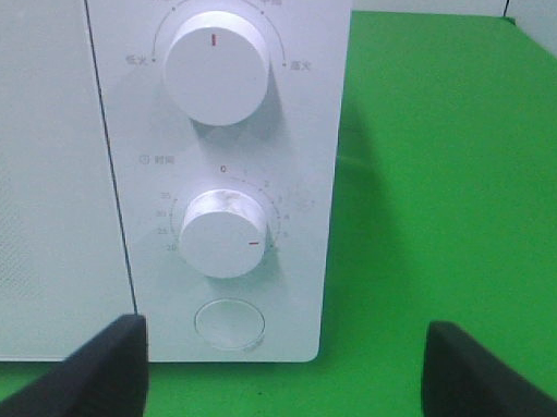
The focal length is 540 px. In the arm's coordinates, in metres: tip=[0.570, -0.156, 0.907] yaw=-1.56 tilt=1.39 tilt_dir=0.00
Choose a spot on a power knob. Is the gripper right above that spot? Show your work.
Power knob: at (215, 69)
Going straight down, the gripper lands: below the image
Gap right in the image ≈ -0.027 m
Gap up in the image ≈ 0.100 m
Image right, in the arm's axes = (cos(yaw), sin(yaw)) = (cos(-1.56), sin(-1.56)) = (0.011, -1.000)
Image up, in the arm's axes = (-sin(yaw), cos(yaw)) = (1.000, 0.011)
Move = gap right * image right + gap up * image up = -0.027 * (0.011, -1.000) + 0.100 * (1.000, 0.011) = (0.100, 0.028) m
Target = tip + move = (0.570, -0.156) + (0.100, 0.028) = (0.670, -0.128) m
Length of the move = sqrt(0.100^2 + 0.028^2) = 0.104 m
Lined up (within 0.02 m)? 0.104 >= 0.02, so no
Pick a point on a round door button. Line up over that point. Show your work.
Round door button: at (229, 324)
Going straight down, the gripper lands: below the image
Gap right in the image ≈ -0.024 m
Gap up in the image ≈ 0.120 m
Image right, in the arm's axes = (cos(yaw), sin(yaw)) = (cos(-1.56), sin(-1.56)) = (0.011, -1.000)
Image up, in the arm's axes = (-sin(yaw), cos(yaw)) = (1.000, 0.011)
Move = gap right * image right + gap up * image up = -0.024 * (0.011, -1.000) + 0.120 * (1.000, 0.011) = (0.120, 0.025) m
Target = tip + move = (0.570, -0.156) + (0.120, 0.025) = (0.690, -0.131) m
Length of the move = sqrt(0.120^2 + 0.025^2) = 0.123 m
Lined up before the move (within 0.02 m)? 0.123 >= 0.02, so no
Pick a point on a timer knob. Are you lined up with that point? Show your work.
Timer knob: at (225, 231)
Going straight down, the gripper lands: below the image
Gap right in the image ≈ -0.024 m
Gap up in the image ≈ 0.103 m
Image right, in the arm's axes = (cos(yaw), sin(yaw)) = (cos(-1.56), sin(-1.56)) = (0.011, -1.000)
Image up, in the arm's axes = (-sin(yaw), cos(yaw)) = (1.000, 0.011)
Move = gap right * image right + gap up * image up = -0.024 * (0.011, -1.000) + 0.103 * (1.000, 0.011) = (0.103, 0.025) m
Target = tip + move = (0.570, -0.156) + (0.103, 0.025) = (0.673, -0.131) m
Length of the move = sqrt(0.103^2 + 0.025^2) = 0.106 m
Lined up (within 0.02 m)? 0.106 >= 0.02, so no
